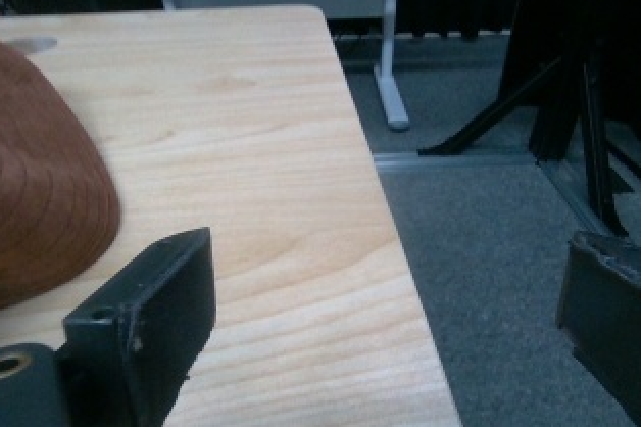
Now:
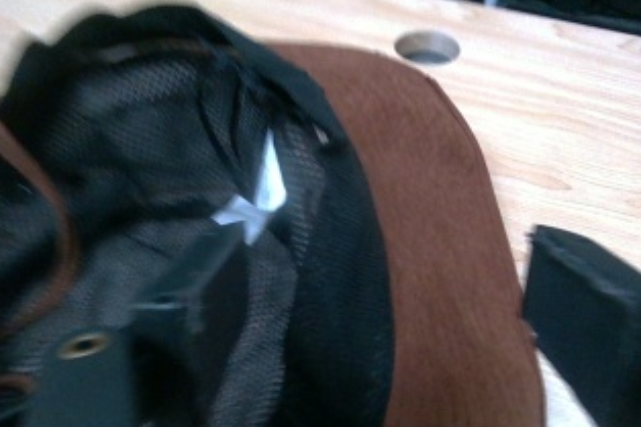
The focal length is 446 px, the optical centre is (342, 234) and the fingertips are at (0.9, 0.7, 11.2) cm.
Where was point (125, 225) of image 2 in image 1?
out of view
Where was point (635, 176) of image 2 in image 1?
[205, 73]
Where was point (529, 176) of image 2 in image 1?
[118, 94]
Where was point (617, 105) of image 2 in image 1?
[194, 43]
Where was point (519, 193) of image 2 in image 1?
[108, 105]
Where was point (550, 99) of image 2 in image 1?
[139, 51]
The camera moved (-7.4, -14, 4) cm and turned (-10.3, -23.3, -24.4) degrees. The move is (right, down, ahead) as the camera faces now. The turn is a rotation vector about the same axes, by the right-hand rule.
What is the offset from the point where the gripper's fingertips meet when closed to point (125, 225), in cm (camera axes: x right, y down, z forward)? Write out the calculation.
In image 1: out of view, so can't triangulate
Depth: about 22.0 cm
Right of the camera = (x - centre x) * depth / focal length = (125 - 342) * 22.0 / 446 = -10.7 cm
Down from the camera = (y - centre y) * depth / focal length = (225 - 234) * 22.0 / 446 = -0.4 cm
Offset = (right, down, depth) - fingertips = (-10.7, -0.4, 22.0) - (0.9, 0.7, 11.2) = (-11.6, -1.1, 10.8) cm
Would the fingertips close on that exact spot? no
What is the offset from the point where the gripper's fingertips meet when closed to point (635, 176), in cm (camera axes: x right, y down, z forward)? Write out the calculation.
In image 1: (205, 73)
Lens distortion: small
Corrected for the turn = (205, 73) rotated by (10.3, 23.3, 24.4) degrees = (485, -29)
Parallax in y = -29 - 176 = -205 px
Pixels from centre = -29 - 234 = -263 px
Depth = (focal length * move down - pixels from centre * move ahead) / parallax = (446 * (-14) - (-263) * 4) / (-205) = (-6244 - (-1052)) / (-205) = -5192 / (-205) = 25.3 cm
Right of the camera: about 16.9 cm
Down from the camera: about -3.3 cm
Offset = (right, down, depth) - fingertips = (16.9, -3.3, 25.3) - (0.9, 0.7, 11.2) = (16.0, -4.0, 14.1) cm
Would the fingertips close on that exact spot? no
